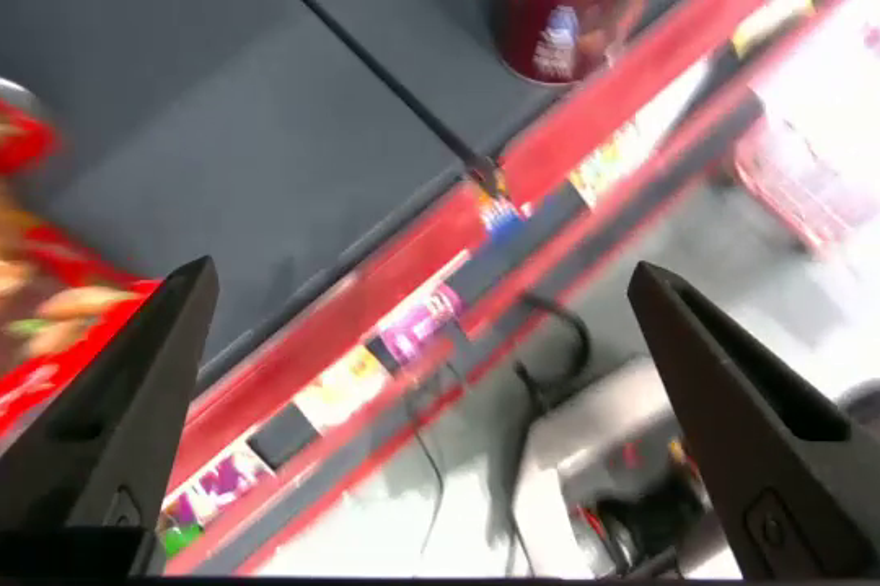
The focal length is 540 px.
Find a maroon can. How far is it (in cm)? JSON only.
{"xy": [563, 34], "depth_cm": 24.0}
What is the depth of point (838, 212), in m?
1.098
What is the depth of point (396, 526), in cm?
109.0
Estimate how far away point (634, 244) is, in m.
1.160
